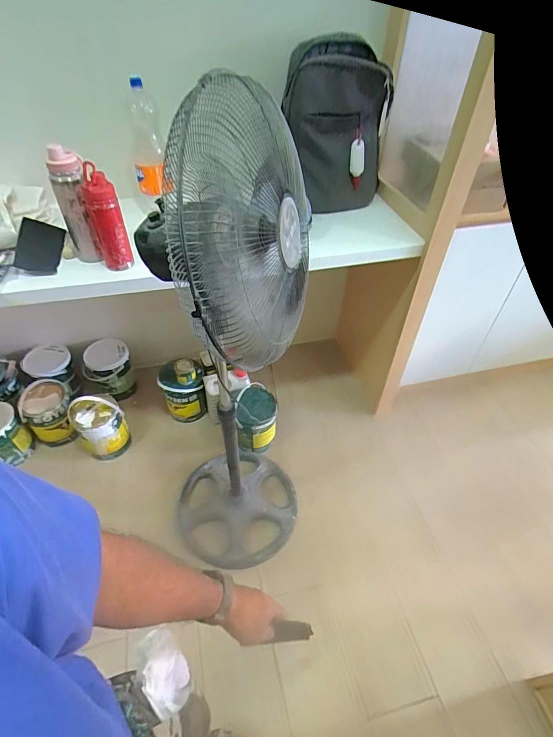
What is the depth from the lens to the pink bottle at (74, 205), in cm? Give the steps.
Edge pixels: (59, 144), (83, 262)
True size across the view ≈ 29.1 cm
Apparent size = √((83 - 59)² + (262 - 144)²) = 120 px
Focal length ≈ 390 px
Depth = focal length · true size / apparent size = 390 · 29.1 / 120 = 94.6 cm
